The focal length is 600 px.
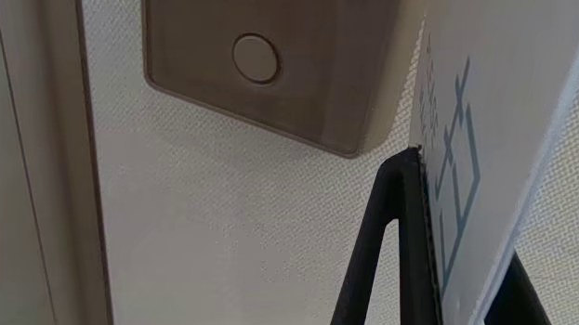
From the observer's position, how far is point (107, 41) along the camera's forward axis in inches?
6.65

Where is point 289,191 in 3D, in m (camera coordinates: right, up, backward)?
(0.000, -0.009, -0.182)

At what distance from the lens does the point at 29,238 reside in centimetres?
69.0

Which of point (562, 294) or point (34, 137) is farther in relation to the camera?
point (34, 137)

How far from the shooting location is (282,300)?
0.706ft

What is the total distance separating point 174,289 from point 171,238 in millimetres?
27

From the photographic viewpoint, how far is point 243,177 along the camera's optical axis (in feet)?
0.602

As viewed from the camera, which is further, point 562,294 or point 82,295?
point 82,295

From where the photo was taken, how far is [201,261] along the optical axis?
0.213 m

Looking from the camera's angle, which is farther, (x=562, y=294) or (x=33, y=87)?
(x=33, y=87)

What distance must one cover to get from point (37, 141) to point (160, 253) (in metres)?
0.477

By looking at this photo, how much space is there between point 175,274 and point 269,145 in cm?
7.4

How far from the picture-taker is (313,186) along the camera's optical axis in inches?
6.98

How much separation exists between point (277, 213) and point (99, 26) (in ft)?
0.235

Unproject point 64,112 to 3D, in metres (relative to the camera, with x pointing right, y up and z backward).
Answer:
(-0.227, 0.049, -0.650)

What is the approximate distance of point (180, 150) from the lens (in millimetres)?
184

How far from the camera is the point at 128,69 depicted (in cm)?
17.3
